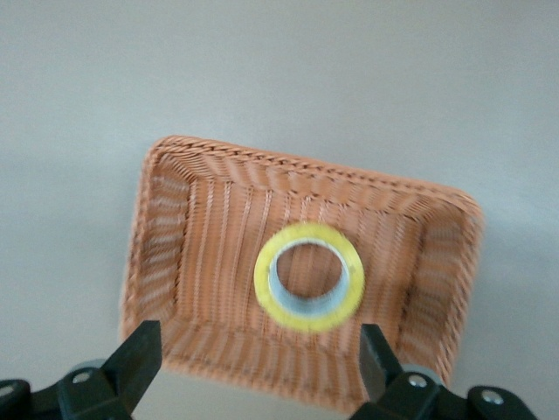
(1) how far till the fingertips are even with the tape located at x=308, y=276
No need to be exact.
Solution: About 24 centimetres.
(2) does the tool need to go right to center on the basket located at x=174, y=262
(Y/N)
Solution: N.
(3) What side-to-side motion aligns the claw with the tape located at x=308, y=276? No need to be exact.
Solution: Right by 4 centimetres.
(4) how far do I still have to push forward to be even with the basket located at x=174, y=262
No need to be exact.
Solution: About 24 centimetres.
